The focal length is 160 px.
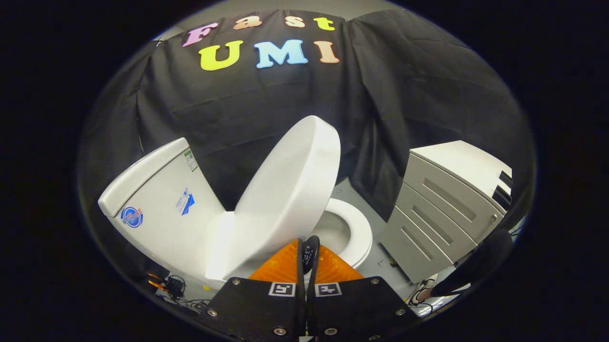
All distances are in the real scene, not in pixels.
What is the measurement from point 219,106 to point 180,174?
0.763m

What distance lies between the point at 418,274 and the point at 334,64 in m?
1.593

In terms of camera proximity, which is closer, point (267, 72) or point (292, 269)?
point (292, 269)

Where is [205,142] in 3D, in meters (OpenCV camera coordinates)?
(-0.677, -0.263, 0.828)

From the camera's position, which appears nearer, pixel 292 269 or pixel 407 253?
pixel 292 269

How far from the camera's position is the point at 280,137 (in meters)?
1.012

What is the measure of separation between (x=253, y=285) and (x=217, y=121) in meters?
1.048

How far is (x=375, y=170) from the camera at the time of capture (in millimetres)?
1123

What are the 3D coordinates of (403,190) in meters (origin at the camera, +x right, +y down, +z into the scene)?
(0.333, 0.054, 0.483)

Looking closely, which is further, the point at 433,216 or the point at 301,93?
the point at 301,93

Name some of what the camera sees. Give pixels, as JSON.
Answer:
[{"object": "dark sleeve", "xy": [480, 261]}, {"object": "shoe", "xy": [422, 287]}]

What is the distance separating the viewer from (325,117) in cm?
107.1

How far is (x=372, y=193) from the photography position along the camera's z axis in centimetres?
116.7

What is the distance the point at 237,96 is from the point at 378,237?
4.220ft

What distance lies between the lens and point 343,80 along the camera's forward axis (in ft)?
3.222

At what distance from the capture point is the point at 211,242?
0.994ft

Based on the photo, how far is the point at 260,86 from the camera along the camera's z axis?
2.679 feet

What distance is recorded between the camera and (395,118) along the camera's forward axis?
0.850 m
